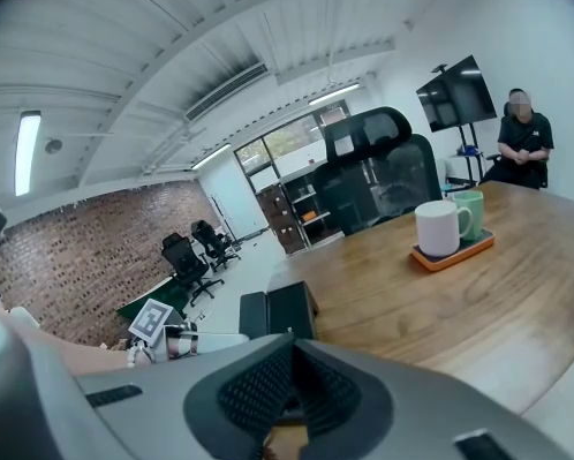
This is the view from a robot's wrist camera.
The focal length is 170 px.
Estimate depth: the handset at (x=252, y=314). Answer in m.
0.25 m
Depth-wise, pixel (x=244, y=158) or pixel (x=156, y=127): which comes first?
pixel (x=156, y=127)
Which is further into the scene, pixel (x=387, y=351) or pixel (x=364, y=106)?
pixel (x=364, y=106)
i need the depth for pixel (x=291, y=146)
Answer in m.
4.22 m
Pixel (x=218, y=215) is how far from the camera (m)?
4.93 m
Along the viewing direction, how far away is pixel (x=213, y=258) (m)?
3.38 m
